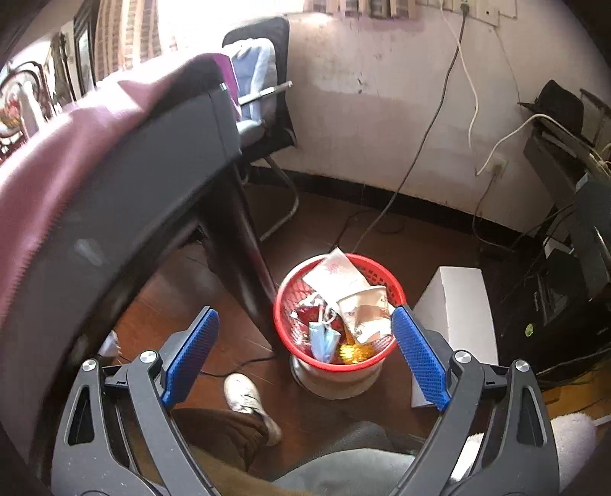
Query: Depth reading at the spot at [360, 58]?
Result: Estimated at 0.627 m.
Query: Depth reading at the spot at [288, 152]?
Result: Estimated at 1.073 m.
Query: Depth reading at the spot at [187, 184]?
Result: Estimated at 0.175 m.
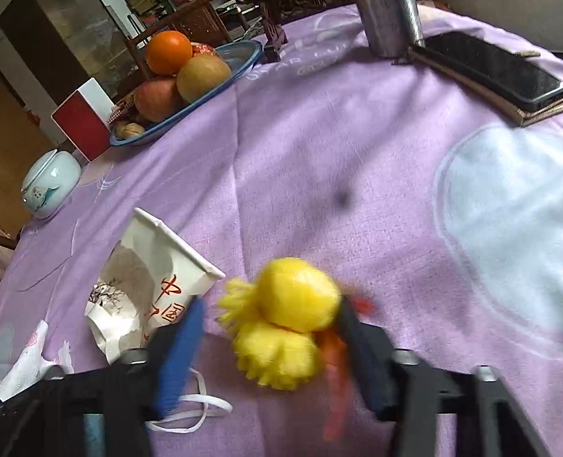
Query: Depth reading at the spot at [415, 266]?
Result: Estimated at 0.123 m.
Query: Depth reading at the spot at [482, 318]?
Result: Estimated at 0.095 m.
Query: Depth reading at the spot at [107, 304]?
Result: Estimated at 0.147 m.
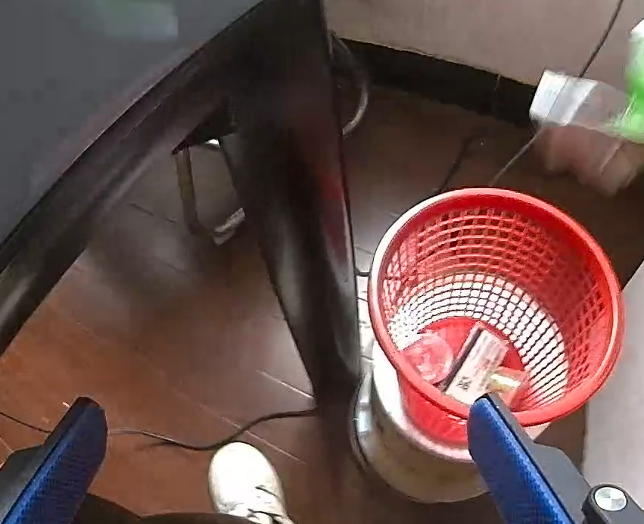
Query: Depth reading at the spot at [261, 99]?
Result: Estimated at 0.257 m.
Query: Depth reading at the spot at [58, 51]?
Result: Estimated at 0.100 m.
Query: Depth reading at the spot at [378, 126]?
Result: Estimated at 1.052 m.
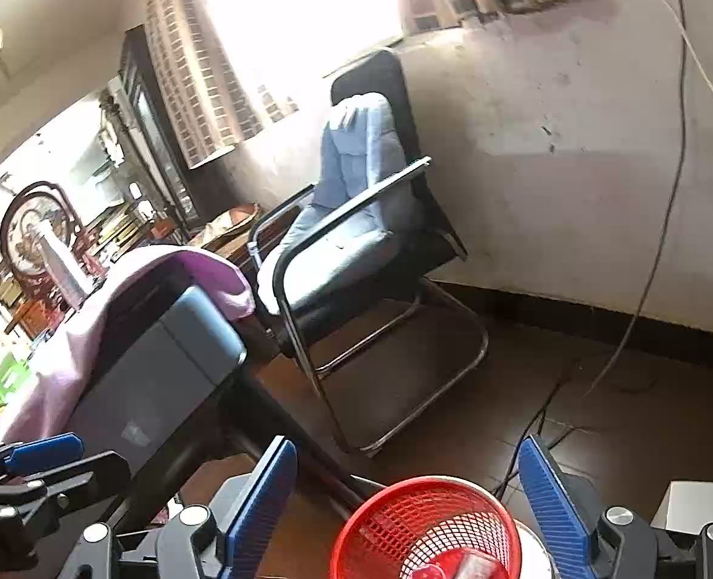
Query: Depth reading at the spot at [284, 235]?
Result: Estimated at 1.214 m.
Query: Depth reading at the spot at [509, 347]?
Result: Estimated at 1.010 m.
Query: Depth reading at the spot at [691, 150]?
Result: Estimated at 0.436 m.
